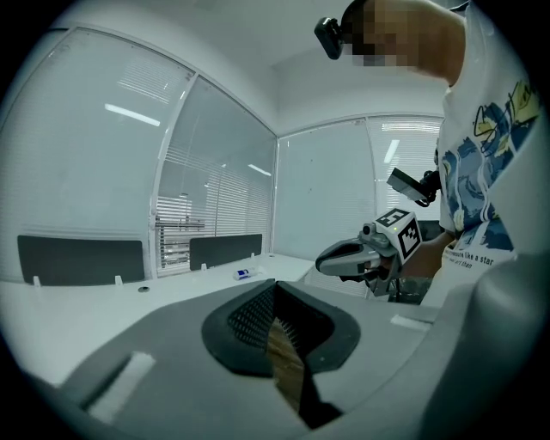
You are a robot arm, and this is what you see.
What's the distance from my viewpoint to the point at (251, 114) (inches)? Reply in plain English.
I'd estimate 47.2in.
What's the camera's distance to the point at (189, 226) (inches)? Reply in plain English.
Roughly 31.4in from the viewpoint.
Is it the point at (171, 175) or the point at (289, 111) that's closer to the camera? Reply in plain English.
The point at (171, 175) sits closer.
